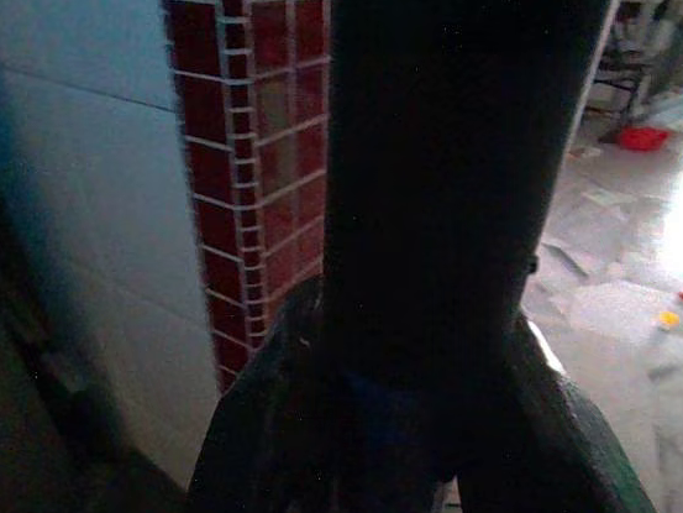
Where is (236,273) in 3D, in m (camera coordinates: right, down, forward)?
(-0.092, 0.016, 0.439)

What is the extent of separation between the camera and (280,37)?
37.2 cm

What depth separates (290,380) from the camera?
6.3 cm

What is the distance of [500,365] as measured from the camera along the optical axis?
6.8 cm

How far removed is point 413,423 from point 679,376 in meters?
1.31

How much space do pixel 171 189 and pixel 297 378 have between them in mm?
430

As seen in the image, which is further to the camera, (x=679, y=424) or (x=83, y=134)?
(x=679, y=424)

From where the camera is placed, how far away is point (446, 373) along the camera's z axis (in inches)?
2.57

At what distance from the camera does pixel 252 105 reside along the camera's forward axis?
0.37m

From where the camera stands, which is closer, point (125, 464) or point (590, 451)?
point (590, 451)

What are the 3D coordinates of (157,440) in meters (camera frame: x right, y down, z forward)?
(-0.297, 0.298, 0.798)

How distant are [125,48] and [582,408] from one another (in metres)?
0.45

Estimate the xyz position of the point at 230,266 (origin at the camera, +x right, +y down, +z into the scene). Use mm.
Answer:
(-98, 9, 441)

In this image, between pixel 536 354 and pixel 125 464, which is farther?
pixel 125 464

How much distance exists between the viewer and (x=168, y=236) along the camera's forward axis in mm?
496

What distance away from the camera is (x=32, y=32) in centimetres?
46.9

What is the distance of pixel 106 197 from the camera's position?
529 millimetres

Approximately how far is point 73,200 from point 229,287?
254mm

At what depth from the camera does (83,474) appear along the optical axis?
806 mm

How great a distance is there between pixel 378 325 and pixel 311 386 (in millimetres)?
12

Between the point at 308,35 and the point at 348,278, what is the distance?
1.250 ft

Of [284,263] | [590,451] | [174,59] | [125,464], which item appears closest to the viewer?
[590,451]

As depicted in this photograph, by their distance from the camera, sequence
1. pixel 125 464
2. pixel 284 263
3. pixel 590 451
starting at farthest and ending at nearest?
1. pixel 125 464
2. pixel 284 263
3. pixel 590 451
